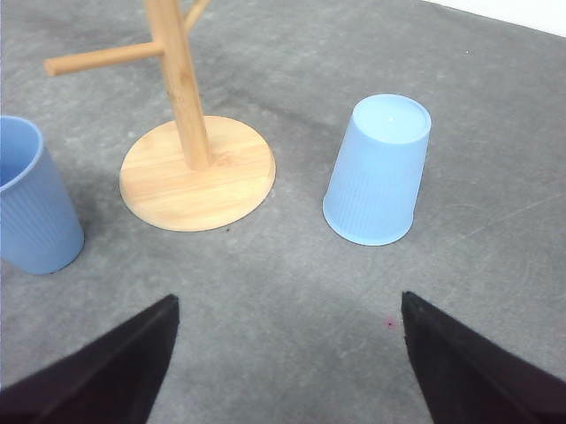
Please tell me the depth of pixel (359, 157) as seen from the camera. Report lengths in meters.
0.296 meters
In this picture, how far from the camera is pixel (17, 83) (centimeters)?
49.5 centimeters
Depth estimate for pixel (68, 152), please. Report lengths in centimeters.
42.0 centimeters
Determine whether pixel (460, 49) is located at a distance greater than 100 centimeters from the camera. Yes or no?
No
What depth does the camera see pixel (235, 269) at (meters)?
0.335 meters
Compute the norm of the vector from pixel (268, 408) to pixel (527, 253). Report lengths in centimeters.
25.3 centimeters
